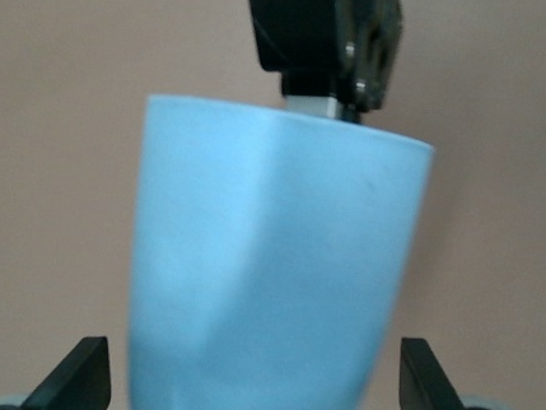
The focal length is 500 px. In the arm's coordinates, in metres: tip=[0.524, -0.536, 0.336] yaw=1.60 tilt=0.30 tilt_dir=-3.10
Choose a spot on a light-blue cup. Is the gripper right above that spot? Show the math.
Light-blue cup: at (276, 214)
Going straight down, the gripper lands at: (256, 363)
Error right in the image: about 0.008 m
Error up in the image: about 0.049 m
Image right, in the arm's axes = (cos(yaw), sin(yaw)) = (cos(1.60), sin(1.60)) = (-0.029, 1.000)
Image up, in the arm's axes = (-sin(yaw), cos(yaw)) = (-1.000, -0.029)
Move = error right * image right + error up * image up = 0.008 * (-0.029, 1.000) + 0.049 * (-1.000, -0.029) = (-0.049, 0.007) m
New position = tip + move = (0.524, -0.536) + (-0.049, 0.007) = (0.475, -0.529) m
Distance to move = sqrt((-0.049)^2 + 0.007^2) = 0.049 m
Lined up (within 0.02 m)? 0.049 >= 0.02, so no
